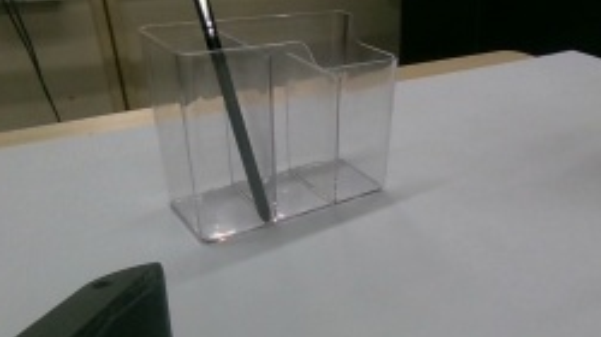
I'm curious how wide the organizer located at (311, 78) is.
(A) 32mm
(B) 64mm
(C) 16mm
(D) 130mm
D

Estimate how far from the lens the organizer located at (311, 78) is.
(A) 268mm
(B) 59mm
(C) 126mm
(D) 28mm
A

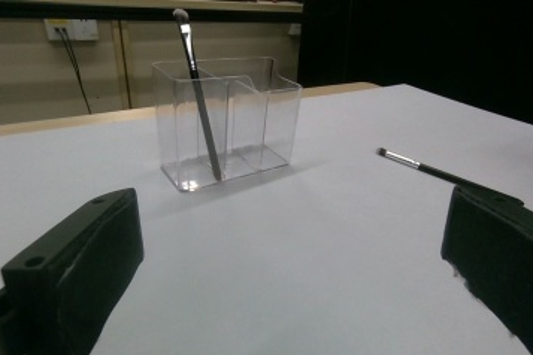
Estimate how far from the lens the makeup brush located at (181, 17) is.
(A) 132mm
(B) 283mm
B

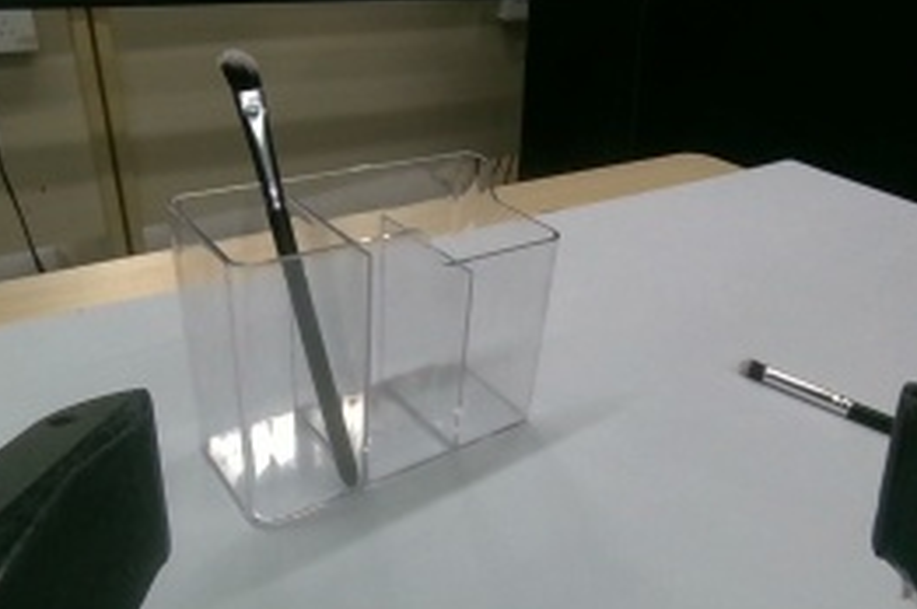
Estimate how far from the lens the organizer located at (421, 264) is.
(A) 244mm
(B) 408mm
A

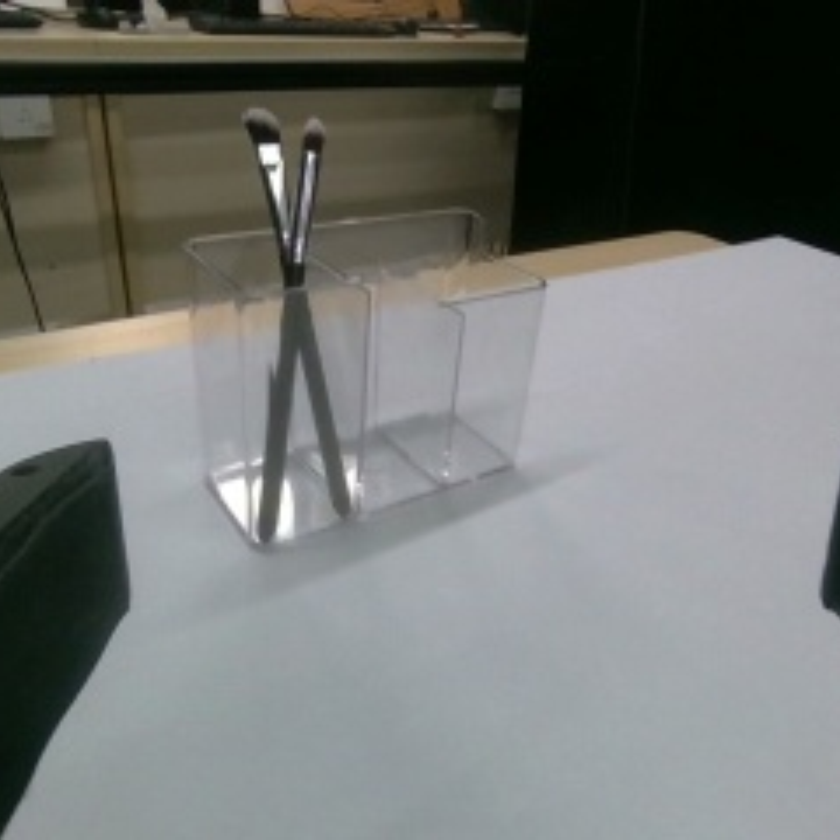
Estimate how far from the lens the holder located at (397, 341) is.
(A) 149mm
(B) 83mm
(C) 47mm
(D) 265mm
D

